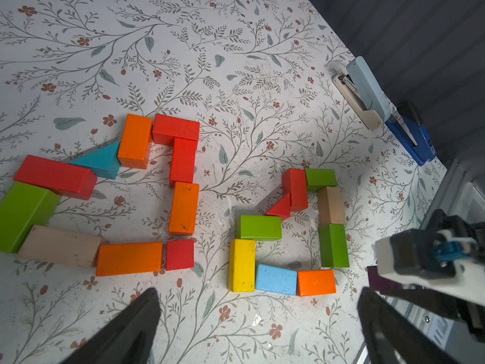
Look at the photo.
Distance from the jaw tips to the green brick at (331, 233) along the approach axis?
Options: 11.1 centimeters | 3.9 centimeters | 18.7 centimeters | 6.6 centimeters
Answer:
18.7 centimeters
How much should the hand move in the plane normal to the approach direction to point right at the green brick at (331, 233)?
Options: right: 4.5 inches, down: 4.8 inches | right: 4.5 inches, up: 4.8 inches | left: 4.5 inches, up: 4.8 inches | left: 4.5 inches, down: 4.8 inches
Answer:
right: 4.5 inches, down: 4.8 inches
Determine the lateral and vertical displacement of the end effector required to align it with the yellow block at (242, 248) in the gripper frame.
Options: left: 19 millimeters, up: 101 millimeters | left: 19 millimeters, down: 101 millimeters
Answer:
left: 19 millimeters, down: 101 millimeters
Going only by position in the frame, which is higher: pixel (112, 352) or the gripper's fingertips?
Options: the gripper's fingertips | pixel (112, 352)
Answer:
the gripper's fingertips
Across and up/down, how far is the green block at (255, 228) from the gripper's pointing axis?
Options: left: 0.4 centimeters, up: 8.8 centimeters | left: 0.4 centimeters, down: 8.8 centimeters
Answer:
left: 0.4 centimeters, down: 8.8 centimeters
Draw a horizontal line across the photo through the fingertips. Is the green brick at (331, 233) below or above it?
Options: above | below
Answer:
above
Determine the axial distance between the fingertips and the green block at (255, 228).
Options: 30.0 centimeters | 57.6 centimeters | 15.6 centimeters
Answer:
15.6 centimeters
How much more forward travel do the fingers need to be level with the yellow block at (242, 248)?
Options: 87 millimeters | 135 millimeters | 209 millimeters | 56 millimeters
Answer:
135 millimeters
